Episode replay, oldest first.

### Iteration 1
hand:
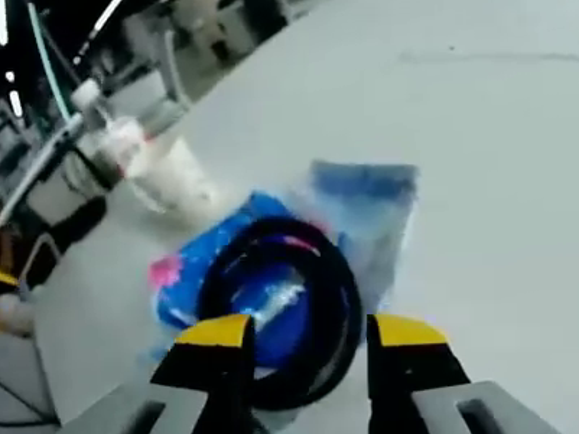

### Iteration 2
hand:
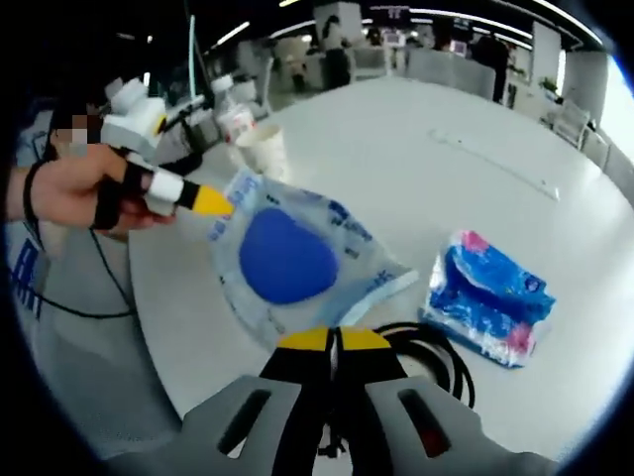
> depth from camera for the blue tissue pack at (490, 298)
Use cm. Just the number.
13.0
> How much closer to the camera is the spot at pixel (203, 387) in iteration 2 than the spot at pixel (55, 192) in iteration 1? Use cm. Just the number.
121.9
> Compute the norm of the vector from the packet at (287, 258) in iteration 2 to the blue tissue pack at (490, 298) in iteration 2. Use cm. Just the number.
18.2
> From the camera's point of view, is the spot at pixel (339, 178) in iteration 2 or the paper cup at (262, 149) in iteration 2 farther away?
spot at pixel (339, 178) in iteration 2
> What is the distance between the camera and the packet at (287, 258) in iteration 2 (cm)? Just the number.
18.1
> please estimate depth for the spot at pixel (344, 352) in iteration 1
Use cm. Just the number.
13.4
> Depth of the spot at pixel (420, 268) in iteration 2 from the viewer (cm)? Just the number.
18.3
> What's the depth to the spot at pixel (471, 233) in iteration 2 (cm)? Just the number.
18.2
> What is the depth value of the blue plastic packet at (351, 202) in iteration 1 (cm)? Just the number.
20.3
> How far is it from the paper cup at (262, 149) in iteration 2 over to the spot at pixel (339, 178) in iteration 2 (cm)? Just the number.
11.3
